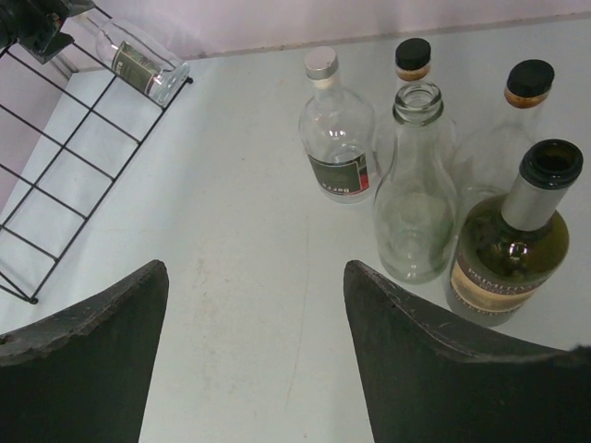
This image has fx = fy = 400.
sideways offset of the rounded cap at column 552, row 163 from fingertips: 168 mm right
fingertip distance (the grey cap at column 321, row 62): 305 mm
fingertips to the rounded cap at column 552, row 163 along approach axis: 85 mm
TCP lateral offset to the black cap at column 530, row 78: 200 mm right
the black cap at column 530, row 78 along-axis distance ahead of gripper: 180 mm
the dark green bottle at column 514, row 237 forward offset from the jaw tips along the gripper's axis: 92 mm
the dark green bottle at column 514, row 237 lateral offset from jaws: 189 mm right
